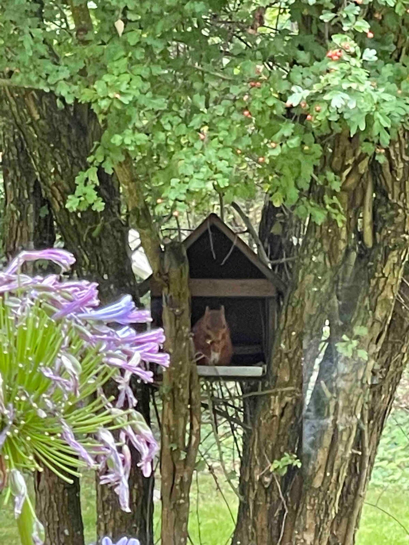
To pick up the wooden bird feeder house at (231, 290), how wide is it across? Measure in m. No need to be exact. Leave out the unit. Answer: 0.35
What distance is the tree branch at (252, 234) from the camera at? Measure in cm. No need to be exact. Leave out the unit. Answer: 314
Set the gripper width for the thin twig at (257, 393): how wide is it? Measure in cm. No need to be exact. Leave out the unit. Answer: 1
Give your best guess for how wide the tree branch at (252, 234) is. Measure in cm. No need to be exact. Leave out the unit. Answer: 2
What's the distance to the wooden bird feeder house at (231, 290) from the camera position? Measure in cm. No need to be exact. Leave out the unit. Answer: 298
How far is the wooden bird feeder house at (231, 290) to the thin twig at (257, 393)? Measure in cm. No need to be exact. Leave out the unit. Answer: 30
